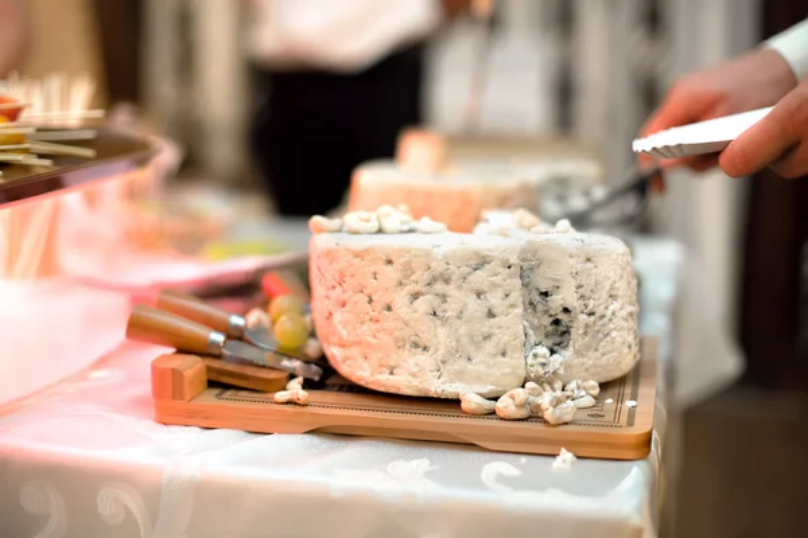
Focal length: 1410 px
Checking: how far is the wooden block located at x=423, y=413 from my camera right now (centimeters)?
The camera is 101cm from the wooden block located at x=423, y=413.
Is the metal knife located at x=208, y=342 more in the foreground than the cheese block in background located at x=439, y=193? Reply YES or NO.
YES.
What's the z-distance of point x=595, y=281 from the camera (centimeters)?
Roughly 104cm from the viewpoint.
